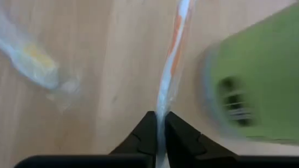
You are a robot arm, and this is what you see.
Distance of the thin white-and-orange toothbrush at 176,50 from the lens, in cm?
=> 16.5 cm
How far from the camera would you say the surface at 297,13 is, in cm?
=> 10.7 cm
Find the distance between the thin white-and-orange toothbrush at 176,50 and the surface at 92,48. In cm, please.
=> 7.6 cm
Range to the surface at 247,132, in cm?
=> 14.5 cm
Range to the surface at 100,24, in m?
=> 0.138 m
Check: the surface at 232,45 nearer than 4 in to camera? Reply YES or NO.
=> NO
